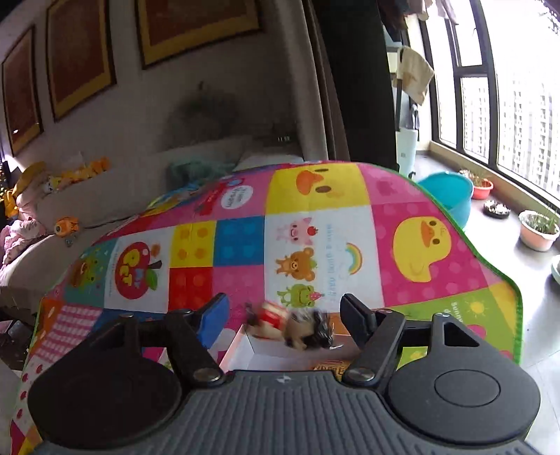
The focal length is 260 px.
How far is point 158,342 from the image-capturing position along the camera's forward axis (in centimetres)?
8.1

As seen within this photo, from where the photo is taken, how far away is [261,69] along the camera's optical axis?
1.082 metres

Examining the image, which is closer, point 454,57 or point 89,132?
point 89,132

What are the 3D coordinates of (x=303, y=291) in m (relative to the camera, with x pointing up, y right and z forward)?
(-0.093, 0.034, 0.438)

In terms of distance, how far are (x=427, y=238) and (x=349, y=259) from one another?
15.4 centimetres

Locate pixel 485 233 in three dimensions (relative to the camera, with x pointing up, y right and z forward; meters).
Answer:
(0.023, 1.349, 1.358)

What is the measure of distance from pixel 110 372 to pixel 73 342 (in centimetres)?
60.0

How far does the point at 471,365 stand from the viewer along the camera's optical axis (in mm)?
50

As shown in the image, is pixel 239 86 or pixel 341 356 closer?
pixel 341 356

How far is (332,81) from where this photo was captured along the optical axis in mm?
727

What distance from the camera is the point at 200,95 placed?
1.149m

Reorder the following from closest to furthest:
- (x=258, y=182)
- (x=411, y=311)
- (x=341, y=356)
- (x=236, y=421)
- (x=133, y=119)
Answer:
(x=236, y=421) → (x=341, y=356) → (x=411, y=311) → (x=258, y=182) → (x=133, y=119)

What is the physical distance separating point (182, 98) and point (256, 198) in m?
1.022

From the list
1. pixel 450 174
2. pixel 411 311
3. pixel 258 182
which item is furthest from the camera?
pixel 450 174

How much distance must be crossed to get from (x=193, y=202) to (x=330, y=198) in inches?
12.94

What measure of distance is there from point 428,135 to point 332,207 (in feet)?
11.782

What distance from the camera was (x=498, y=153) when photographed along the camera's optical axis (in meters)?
1.760

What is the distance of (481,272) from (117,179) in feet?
5.097

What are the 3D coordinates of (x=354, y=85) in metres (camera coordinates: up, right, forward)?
(0.545, 0.254, 0.802)

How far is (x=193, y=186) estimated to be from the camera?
3.002 feet

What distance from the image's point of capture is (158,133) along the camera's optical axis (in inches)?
48.93

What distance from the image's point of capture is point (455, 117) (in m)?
2.422

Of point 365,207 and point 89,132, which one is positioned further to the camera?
point 89,132
